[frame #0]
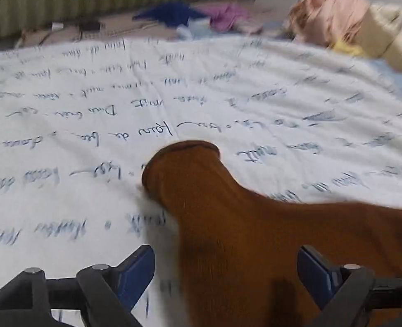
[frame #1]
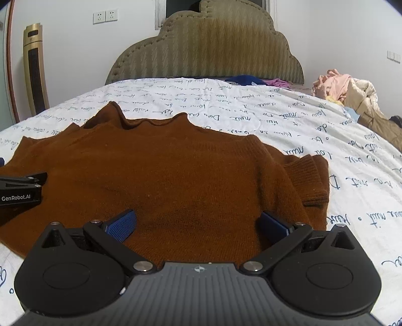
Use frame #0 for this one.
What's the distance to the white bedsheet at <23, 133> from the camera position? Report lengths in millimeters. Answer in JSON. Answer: {"result_mm": 312}
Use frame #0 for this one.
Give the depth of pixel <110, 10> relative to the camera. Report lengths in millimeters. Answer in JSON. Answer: {"result_mm": 1198}
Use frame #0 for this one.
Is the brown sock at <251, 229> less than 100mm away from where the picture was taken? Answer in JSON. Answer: {"result": false}
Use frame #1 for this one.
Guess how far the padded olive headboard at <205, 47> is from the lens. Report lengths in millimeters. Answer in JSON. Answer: {"result_mm": 1210}
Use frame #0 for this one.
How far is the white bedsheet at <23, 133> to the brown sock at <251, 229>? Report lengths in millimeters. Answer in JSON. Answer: {"result_mm": 275}
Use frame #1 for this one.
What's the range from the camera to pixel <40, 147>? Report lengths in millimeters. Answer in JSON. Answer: {"result_mm": 224}
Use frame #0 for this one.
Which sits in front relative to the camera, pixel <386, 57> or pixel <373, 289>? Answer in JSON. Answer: {"result": "pixel <373, 289>"}
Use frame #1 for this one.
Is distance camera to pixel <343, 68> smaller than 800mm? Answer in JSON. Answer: {"result": false}
